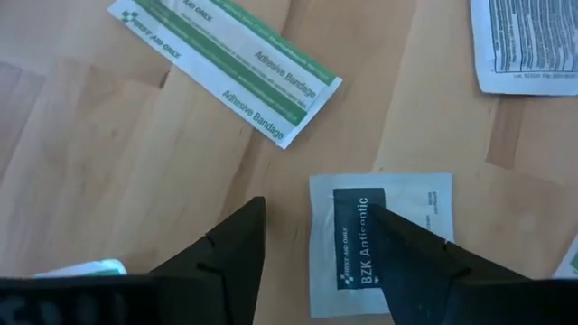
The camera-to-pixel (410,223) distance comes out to 0.09m.
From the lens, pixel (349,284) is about 0.11m away.
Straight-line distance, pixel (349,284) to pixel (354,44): 0.09m.
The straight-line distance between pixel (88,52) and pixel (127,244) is 0.07m.
